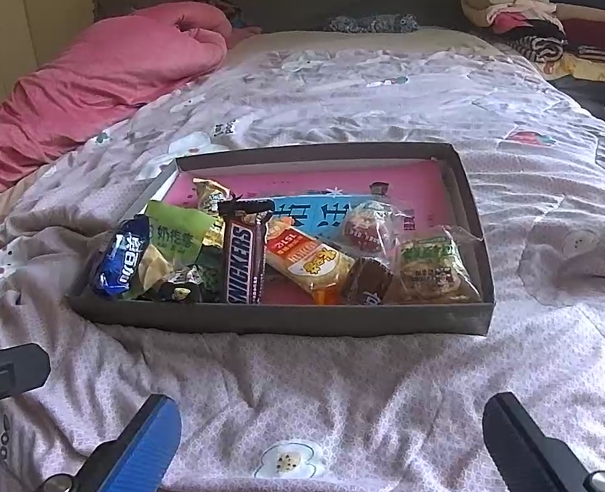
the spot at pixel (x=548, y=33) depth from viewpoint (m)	1.295
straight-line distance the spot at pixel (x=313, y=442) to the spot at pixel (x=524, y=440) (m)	0.145
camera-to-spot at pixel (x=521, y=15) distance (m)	1.308
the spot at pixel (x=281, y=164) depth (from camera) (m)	0.431
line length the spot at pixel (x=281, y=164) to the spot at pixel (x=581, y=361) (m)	0.338
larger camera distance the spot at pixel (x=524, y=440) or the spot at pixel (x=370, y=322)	spot at pixel (x=370, y=322)
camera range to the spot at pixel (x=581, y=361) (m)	0.198
